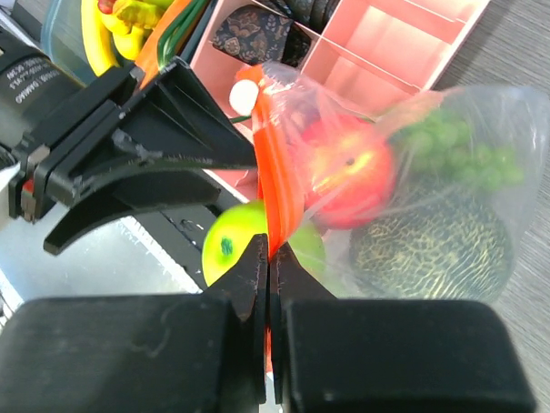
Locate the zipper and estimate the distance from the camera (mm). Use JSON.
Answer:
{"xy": [269, 179], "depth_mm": 126}

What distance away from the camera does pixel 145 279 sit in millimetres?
579

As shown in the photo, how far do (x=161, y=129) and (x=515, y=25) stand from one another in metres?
0.35

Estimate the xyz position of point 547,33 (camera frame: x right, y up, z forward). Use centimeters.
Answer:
(25.1, 15.9, 32.0)

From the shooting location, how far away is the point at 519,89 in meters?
0.33

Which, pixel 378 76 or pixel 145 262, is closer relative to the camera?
pixel 378 76

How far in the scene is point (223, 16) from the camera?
0.38 meters

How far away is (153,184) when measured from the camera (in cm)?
25.5

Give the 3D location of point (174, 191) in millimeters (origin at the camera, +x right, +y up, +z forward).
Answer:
(-74, 11, 263)

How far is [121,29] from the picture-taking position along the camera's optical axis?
0.44m

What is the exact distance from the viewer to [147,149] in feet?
0.59

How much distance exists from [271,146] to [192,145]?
0.276 feet

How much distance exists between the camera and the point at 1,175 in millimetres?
165

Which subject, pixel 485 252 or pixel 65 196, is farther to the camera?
pixel 485 252

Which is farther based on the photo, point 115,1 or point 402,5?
point 115,1

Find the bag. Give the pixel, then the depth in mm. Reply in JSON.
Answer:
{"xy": [481, 156], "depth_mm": 304}

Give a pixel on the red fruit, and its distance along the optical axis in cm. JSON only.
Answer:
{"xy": [349, 170], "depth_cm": 22.8}

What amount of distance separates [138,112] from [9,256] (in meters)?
0.75

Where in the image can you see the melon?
[431, 243]

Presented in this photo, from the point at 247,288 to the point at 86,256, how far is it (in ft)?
2.11

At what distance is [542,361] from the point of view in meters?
0.35
